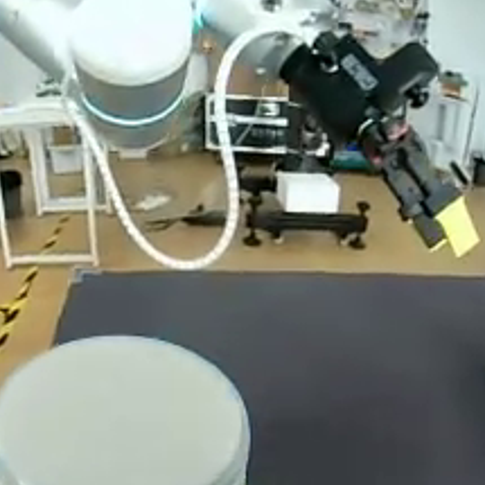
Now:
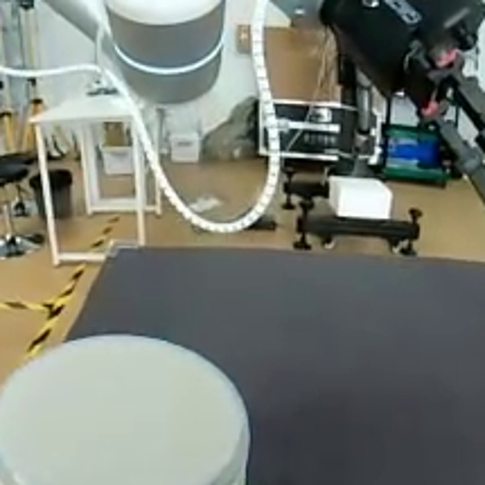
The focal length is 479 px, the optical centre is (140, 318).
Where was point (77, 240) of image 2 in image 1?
[29, 241]
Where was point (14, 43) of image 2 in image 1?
out of view
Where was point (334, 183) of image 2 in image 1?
[282, 179]
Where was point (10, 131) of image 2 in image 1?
out of view
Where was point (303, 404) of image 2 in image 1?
[261, 425]
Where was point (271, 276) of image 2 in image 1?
[227, 298]
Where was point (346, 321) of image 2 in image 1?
[298, 342]
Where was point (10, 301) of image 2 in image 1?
out of view
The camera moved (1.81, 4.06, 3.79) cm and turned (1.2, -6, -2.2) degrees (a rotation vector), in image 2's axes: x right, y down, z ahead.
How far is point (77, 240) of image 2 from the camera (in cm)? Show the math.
Match in image 1: (29, 241)
Lens distortion: small
With the camera's turn undone = (29, 241) rotated by (-1.2, 6, 2.2) degrees = (84, 249)
Disparity in y = 249 - 240 = 9 px, too small to triangulate
Estimated depth: about 254.0 cm
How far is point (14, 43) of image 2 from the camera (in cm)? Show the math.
Match in image 1: out of view, so can't triangulate
Estimated depth: about 355.9 cm
